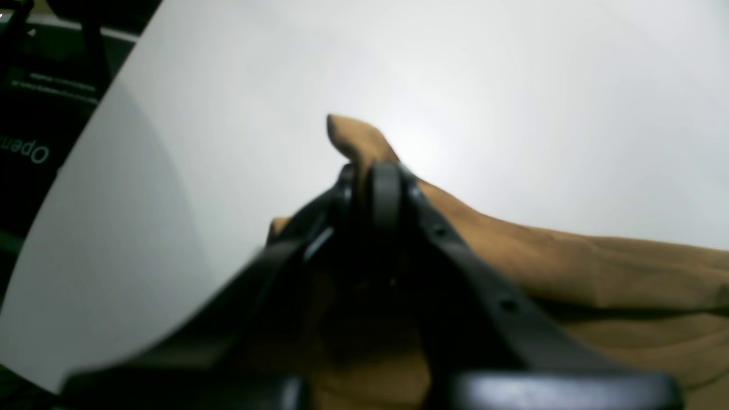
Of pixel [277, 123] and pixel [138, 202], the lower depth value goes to pixel [138, 202].
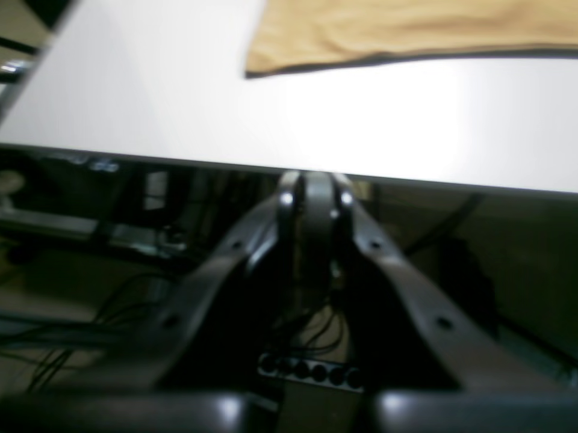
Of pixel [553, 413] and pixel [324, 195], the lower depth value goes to pixel [553, 413].
